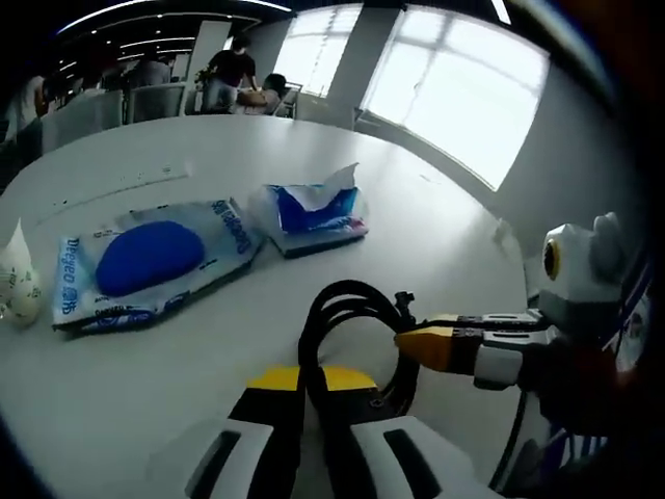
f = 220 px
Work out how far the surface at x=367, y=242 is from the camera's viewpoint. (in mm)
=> 271 mm.
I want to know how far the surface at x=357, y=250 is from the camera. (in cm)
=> 25.6 cm.
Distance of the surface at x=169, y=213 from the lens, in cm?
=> 19.2 cm.
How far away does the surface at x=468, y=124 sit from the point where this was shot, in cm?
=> 136.3 cm.
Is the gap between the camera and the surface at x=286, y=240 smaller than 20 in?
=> Yep.
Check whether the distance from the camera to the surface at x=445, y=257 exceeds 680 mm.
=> Nope.
